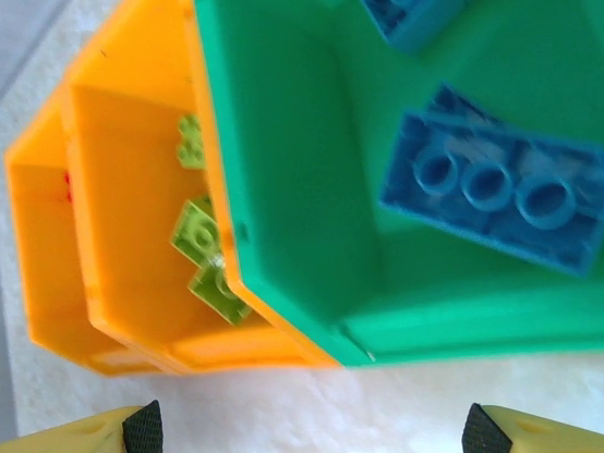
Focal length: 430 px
Q: If the image were mistakenly rotated a full 360 degrees, which side of centre would the blue lego located at (505,194) land on, right or left?
A: right
Q: If this photo were flipped vertically, which side would the blue lego located at (505,194) be on, left or right?
A: right
